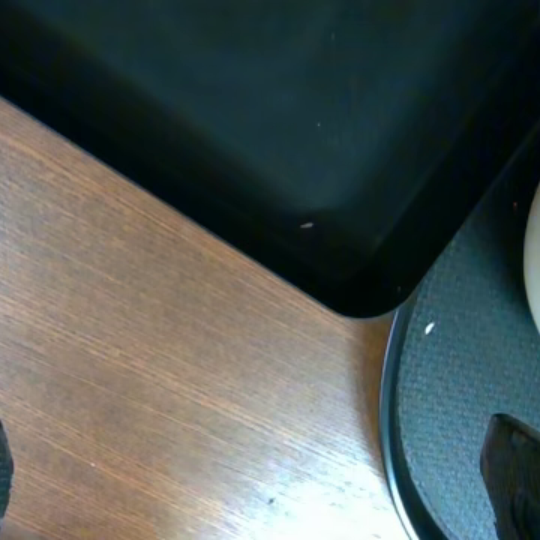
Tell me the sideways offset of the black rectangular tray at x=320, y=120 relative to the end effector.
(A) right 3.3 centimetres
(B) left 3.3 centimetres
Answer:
A
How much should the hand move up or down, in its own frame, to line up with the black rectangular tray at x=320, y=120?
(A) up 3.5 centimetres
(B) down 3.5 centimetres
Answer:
A
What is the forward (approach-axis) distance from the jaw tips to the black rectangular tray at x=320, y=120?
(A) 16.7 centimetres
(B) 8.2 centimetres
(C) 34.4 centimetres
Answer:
A
